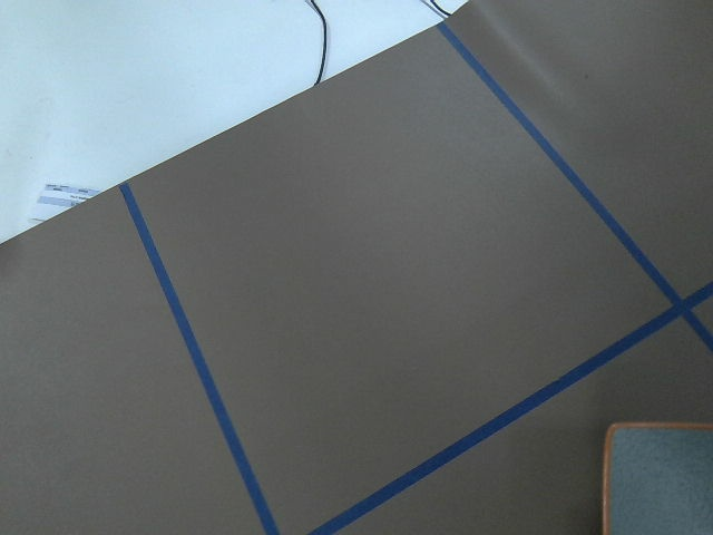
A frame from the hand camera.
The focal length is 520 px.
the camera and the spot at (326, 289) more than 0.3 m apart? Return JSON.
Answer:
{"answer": true}
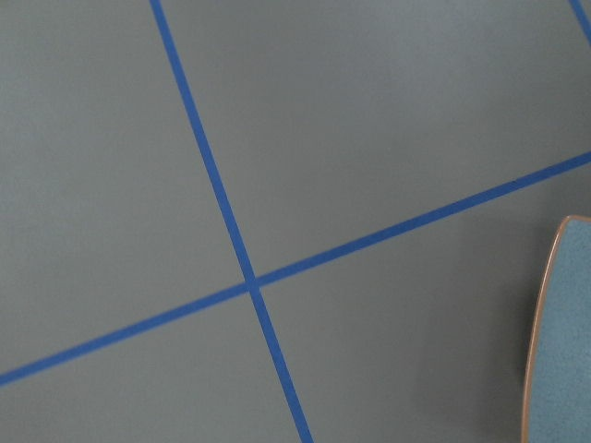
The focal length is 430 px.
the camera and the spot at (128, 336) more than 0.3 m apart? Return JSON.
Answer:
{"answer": true}
